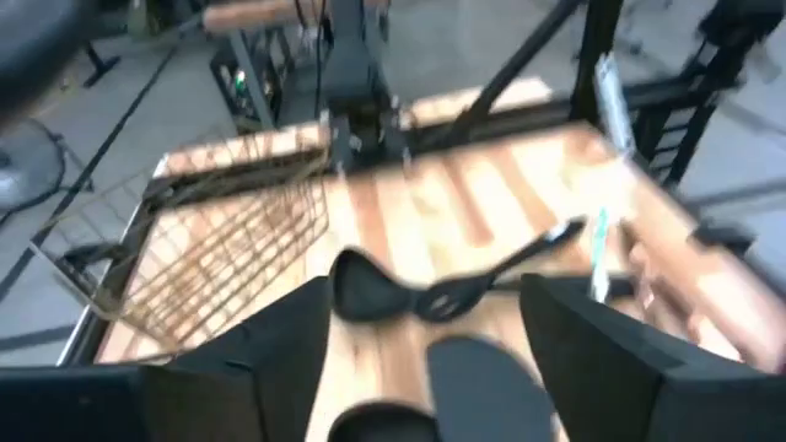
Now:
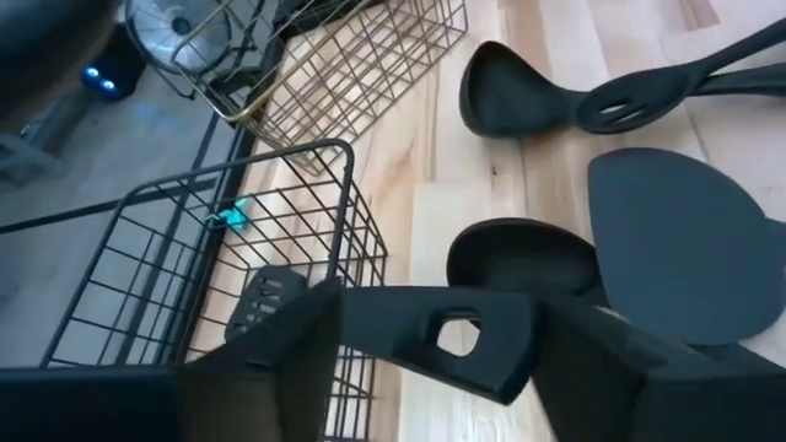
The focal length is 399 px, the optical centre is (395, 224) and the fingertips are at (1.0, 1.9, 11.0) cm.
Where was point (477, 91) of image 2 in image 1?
[341, 286]
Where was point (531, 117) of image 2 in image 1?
[382, 306]
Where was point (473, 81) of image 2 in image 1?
[338, 277]
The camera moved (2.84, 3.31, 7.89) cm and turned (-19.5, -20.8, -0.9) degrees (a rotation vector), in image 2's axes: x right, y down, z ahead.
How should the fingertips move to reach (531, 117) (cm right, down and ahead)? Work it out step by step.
Match in image 1: (382, 306)
Lens distortion: small
Without the rotation = (382, 306) rotated by (19.5, 20.8, 0.9) degrees = (532, 169)
Disparity in y = 169 − 117 = 52 px
Pixels from centre = 169 − 224 = -55 px
Depth = (focal length × move down − pixels from centre × move ahead) / disparity = (399 × 3.31 − (-55) × 7.89) / 52 = (1320.69 − (-433.95)) / 52 = 1754.64 / 52 = 33.7 cm
Right of the camera ≈ 11.5 cm
Down from the camera ≈ -9.2 cm
From the fingertips = (right, down, depth) − fingertips = (11.5, -9.2, 33.7) − (1.0, 1.9, 11.0) = (10.5, -11.1, 22.7) cm
Between the fingers? no
